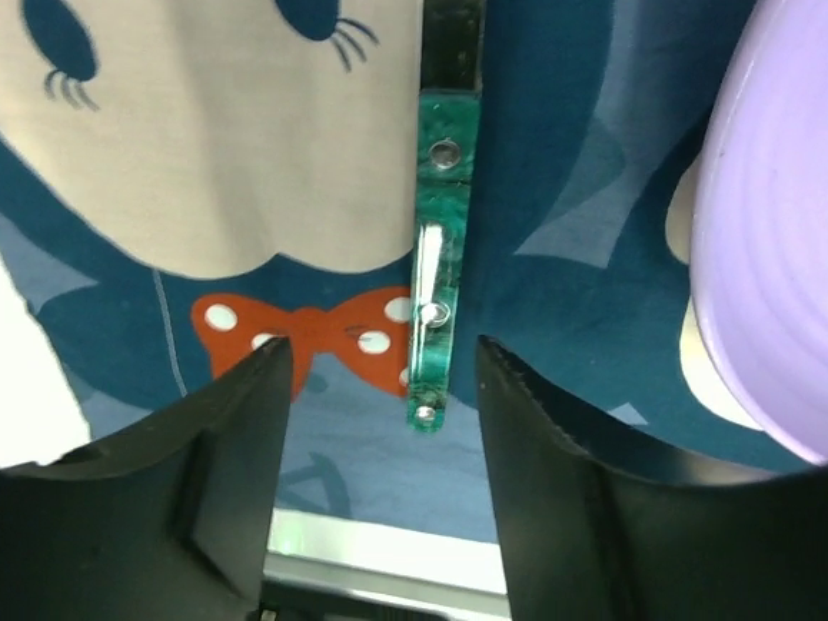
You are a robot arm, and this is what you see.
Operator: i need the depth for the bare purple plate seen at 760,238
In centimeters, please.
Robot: around 11 centimeters
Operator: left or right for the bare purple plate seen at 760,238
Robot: right
